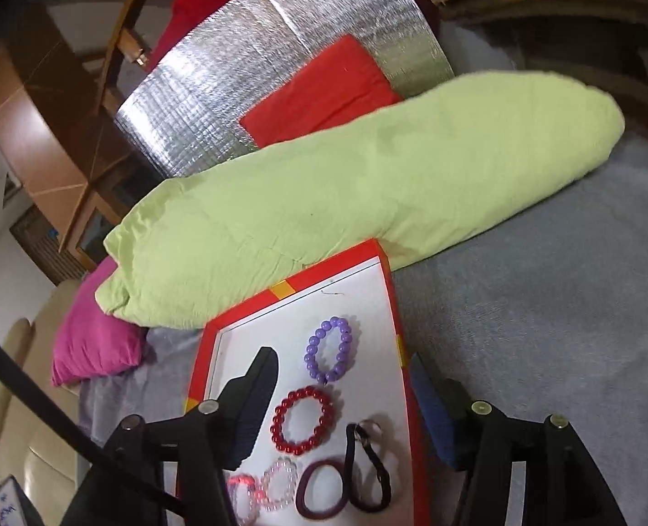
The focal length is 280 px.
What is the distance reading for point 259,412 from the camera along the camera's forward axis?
0.285ft

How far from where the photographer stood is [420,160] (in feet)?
0.752

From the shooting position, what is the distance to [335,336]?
252mm

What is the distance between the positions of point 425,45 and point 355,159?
625 millimetres

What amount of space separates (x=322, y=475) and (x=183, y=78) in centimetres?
98.6

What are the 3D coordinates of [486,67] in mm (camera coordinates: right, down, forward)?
(478, -613, 595)

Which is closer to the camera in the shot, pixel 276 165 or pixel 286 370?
pixel 286 370

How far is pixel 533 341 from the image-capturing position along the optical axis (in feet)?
0.492

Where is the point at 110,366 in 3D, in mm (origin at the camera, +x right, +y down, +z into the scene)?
(-480, 219, 457)

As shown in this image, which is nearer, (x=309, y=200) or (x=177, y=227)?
(x=309, y=200)

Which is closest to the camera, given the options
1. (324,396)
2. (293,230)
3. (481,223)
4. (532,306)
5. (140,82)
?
(532,306)

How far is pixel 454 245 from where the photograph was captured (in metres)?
0.253

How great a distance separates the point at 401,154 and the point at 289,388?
241mm

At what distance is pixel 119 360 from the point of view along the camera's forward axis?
1.470ft

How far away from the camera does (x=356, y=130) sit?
29.6 centimetres

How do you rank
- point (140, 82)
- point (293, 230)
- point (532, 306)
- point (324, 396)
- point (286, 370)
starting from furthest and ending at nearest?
1. point (140, 82)
2. point (293, 230)
3. point (286, 370)
4. point (324, 396)
5. point (532, 306)

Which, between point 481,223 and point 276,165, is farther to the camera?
point 276,165

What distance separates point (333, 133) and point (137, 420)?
0.342 m

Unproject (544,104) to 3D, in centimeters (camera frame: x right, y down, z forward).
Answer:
(20.4, -15.6, 17.2)

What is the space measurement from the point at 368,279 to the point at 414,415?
14.9cm

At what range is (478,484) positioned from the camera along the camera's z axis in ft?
0.134

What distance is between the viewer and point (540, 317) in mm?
157

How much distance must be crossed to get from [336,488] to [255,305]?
9.25 inches
